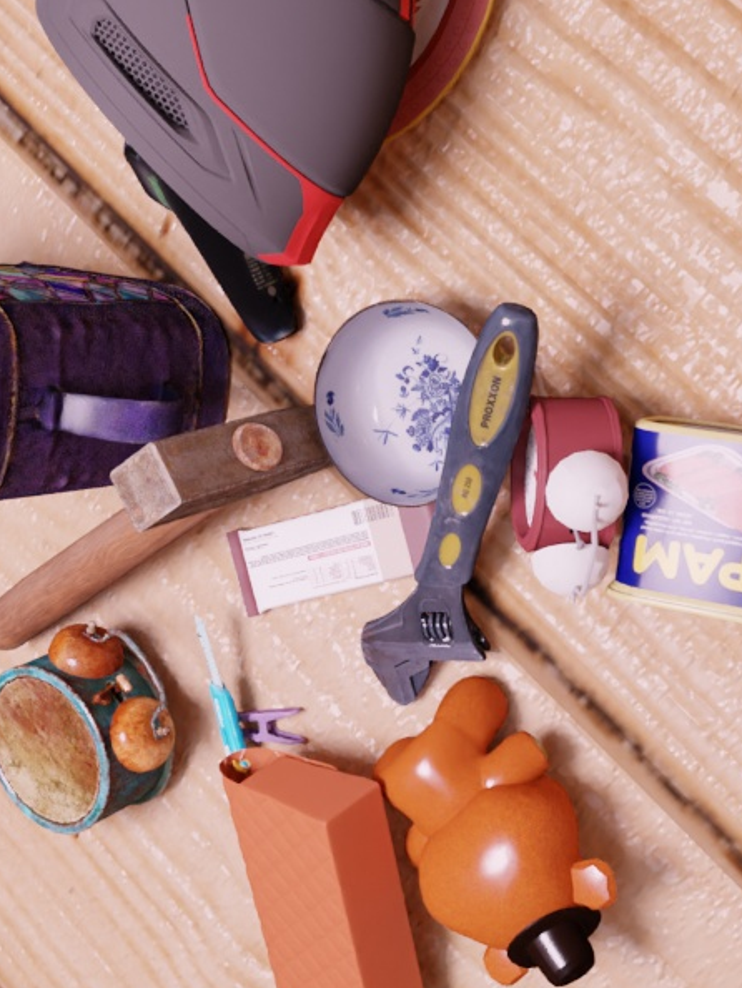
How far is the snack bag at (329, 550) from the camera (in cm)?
91.3
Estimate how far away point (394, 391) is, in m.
0.834
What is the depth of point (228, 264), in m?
0.882
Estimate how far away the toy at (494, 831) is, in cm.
85.3
